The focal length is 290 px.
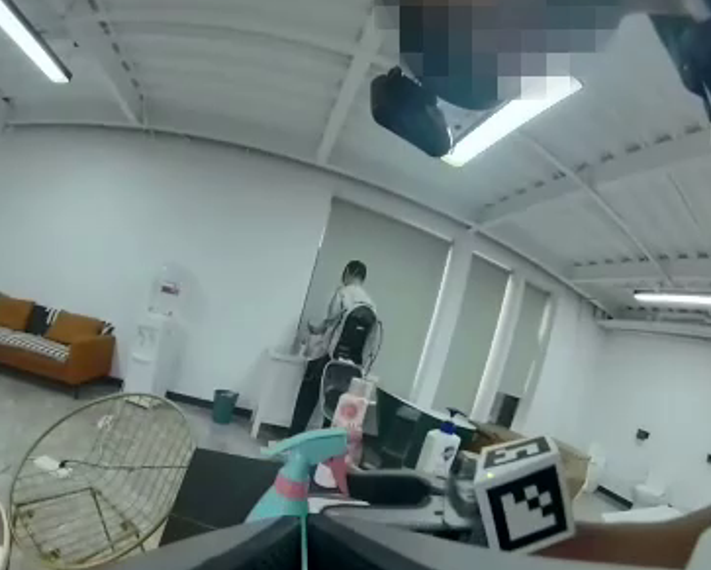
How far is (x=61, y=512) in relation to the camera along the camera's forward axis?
61.8 centimetres

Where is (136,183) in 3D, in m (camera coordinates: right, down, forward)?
(-2.129, -1.164, 2.528)

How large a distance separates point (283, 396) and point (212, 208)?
1963 millimetres

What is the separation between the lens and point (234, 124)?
271.6 centimetres

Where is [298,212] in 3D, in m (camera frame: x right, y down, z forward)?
(-0.558, -0.752, 3.031)

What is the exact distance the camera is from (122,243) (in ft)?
7.964

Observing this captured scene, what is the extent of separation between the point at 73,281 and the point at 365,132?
3163mm

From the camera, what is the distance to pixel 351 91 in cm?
200.3

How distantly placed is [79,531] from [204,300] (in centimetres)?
225.5

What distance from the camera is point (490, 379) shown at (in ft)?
12.043

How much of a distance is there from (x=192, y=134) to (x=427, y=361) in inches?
136.69

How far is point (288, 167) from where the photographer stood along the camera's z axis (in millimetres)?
3033

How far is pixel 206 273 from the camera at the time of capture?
2672 millimetres

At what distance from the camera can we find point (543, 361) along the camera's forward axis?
391.6 cm

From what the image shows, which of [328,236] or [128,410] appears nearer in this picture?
[128,410]

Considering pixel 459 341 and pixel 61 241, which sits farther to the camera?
pixel 459 341

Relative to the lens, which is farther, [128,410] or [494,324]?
[494,324]
